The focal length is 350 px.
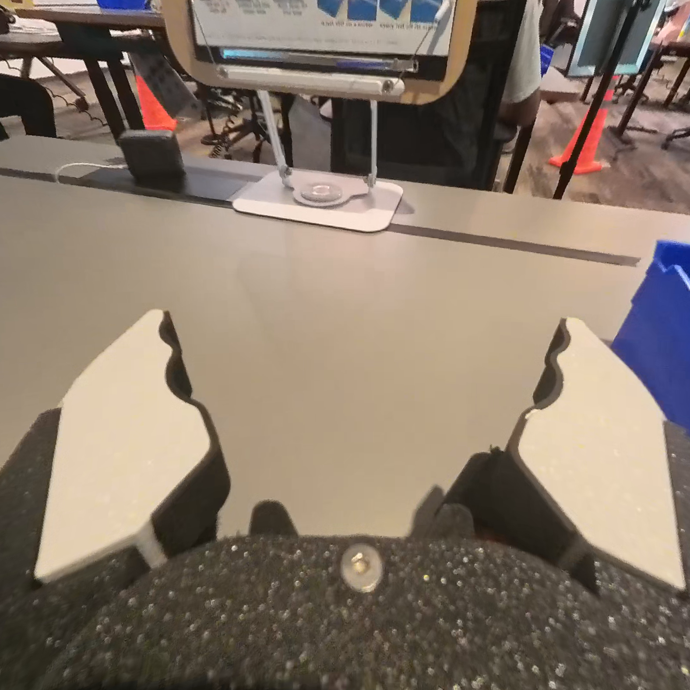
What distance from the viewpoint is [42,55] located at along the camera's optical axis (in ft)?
5.873

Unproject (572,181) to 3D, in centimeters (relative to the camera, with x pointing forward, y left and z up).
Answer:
(247.3, -171.8, 123.6)

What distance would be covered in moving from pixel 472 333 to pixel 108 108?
2842 millimetres

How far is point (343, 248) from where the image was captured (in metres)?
0.424

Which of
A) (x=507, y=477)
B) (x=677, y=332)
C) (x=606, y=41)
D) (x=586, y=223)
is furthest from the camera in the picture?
(x=606, y=41)

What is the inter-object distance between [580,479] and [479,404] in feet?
0.698

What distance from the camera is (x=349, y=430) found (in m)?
0.255

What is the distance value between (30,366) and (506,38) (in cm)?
107.0

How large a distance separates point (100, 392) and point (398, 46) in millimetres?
427

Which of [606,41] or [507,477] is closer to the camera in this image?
[507,477]

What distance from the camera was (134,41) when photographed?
5.452 ft

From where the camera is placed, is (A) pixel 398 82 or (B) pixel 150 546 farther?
(A) pixel 398 82

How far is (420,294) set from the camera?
0.361 metres

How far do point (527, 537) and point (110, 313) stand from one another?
0.380 meters

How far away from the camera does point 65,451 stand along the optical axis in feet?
0.240

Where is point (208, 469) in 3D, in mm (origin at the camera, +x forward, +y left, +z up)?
(70, 25, -23)

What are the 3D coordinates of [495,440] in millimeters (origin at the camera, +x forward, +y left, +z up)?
(247, -108, -66)

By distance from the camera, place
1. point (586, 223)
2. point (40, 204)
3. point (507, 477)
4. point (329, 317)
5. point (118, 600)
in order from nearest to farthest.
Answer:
1. point (118, 600)
2. point (507, 477)
3. point (329, 317)
4. point (586, 223)
5. point (40, 204)

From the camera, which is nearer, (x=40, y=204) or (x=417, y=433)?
(x=417, y=433)

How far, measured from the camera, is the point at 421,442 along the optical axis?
0.247 m

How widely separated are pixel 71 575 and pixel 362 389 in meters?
0.229

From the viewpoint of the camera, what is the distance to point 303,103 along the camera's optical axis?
154.7 cm

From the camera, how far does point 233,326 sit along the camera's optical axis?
33.0 centimetres
